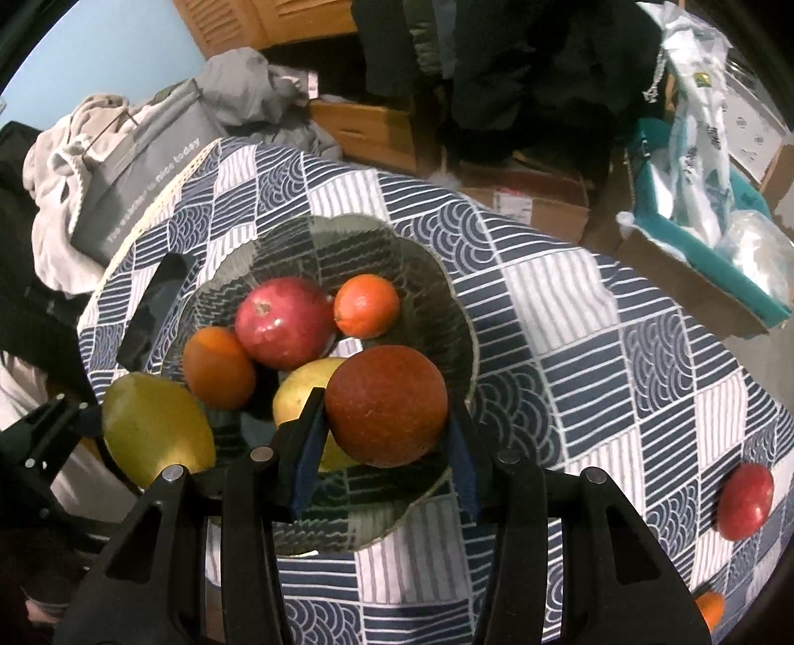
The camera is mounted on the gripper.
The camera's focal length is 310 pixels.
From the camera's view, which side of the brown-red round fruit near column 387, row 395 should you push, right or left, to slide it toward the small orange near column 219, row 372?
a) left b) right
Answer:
b)
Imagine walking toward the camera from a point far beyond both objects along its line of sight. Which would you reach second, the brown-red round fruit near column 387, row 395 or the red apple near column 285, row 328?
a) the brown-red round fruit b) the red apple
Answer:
a)
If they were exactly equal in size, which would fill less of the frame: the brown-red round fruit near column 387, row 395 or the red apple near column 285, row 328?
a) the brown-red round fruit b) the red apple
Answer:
b)
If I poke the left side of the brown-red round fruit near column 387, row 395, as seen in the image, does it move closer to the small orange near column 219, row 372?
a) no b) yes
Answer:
a)
